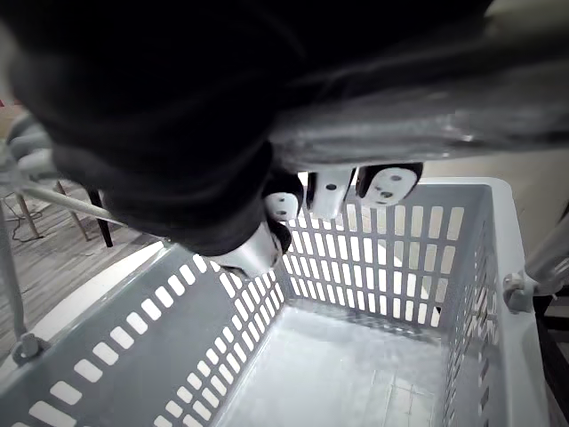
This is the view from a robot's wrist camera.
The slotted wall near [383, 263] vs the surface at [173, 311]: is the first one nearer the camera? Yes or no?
No.
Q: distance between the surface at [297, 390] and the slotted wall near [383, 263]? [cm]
It comes to 16.9 cm.
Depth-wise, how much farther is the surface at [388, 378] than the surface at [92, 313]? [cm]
Estimated 9.2 cm.
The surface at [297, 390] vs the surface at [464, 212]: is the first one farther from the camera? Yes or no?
Yes.
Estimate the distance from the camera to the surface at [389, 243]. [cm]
The depth is 27.2 cm.
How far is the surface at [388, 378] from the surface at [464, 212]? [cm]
About 18.9 cm apart.
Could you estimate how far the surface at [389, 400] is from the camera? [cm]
Maybe 27.0 cm.
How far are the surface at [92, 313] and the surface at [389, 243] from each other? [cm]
Best guess: 26.5 cm.
